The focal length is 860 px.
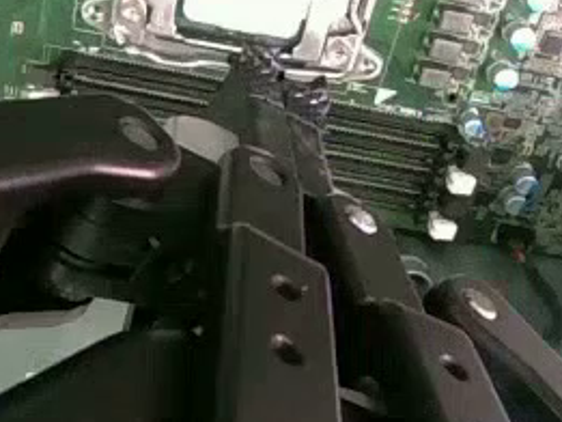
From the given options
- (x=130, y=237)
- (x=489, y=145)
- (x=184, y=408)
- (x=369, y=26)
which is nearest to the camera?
(x=184, y=408)

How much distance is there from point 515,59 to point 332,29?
6.5 cm

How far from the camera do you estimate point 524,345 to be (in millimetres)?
117

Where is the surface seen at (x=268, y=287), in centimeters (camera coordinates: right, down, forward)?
(-0.1, 0.8, 9.1)

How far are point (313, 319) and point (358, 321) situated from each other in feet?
0.051

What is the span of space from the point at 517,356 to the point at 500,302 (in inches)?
0.53

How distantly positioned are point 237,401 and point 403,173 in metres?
0.254

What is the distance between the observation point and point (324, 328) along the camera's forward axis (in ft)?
0.294

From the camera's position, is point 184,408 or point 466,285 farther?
point 466,285

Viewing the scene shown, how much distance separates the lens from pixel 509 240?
1.123 ft

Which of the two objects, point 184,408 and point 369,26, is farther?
point 369,26

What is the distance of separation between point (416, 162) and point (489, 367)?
0.691 ft

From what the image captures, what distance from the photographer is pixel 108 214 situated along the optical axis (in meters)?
0.104

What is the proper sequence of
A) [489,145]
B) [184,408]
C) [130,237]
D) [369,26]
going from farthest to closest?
[489,145] > [369,26] > [130,237] > [184,408]

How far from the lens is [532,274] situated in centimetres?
32.9

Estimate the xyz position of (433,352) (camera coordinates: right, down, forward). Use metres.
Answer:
(0.017, 0.015, 0.096)

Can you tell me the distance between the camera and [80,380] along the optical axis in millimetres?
79

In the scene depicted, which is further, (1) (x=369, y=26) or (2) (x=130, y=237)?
(1) (x=369, y=26)

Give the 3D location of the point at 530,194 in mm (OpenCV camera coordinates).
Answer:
(92, -6, 328)

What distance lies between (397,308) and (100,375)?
3.8cm

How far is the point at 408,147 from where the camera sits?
12.36 inches

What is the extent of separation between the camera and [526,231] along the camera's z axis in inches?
13.39

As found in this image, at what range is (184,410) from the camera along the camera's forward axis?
81 mm
